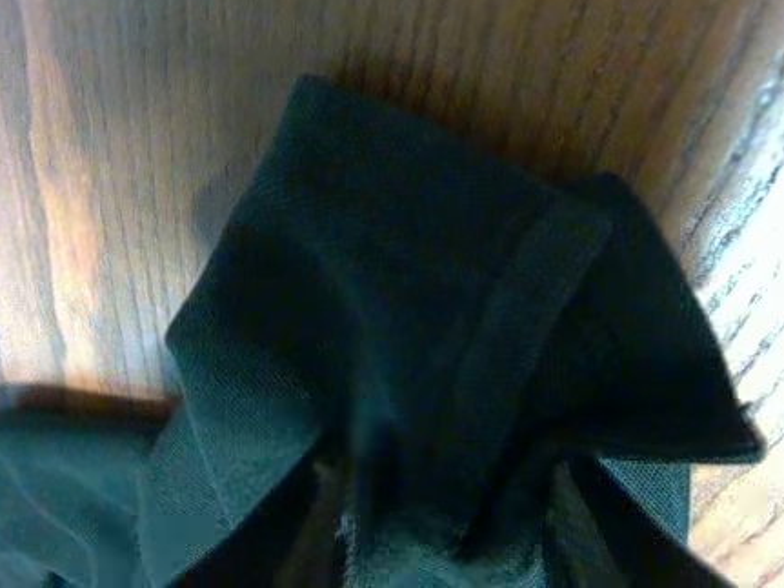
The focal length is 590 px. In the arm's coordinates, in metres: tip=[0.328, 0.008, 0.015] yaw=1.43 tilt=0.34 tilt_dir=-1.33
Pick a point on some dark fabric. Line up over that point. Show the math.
Dark fabric: pixel (368, 299)
Spot straight below the gripper: (488, 358)
Error right in the picture ≈ -0.017 m
Error up in the picture ≈ 0.022 m
Picture right, in the arm's axes = (cos(yaw), sin(yaw)) = (cos(1.43), sin(1.43)) = (0.140, 0.990)
Picture up, in the arm's axes = (-sin(yaw), cos(yaw)) = (-0.990, 0.140)
Move = error right × picture right + error up × picture up = -0.017 × (0.140, 0.990) + 0.022 × (-0.990, 0.140) = (-0.024, -0.014) m
New position = tip + move = (0.328, 0.008) + (-0.024, -0.014) = (0.304, -0.006) m
Length of the move = √((-0.024)² + (-0.014)²) = 0.028 m
Lined up to begin with (within 0.02 m)? 0.028 ≥ 0.02, so no
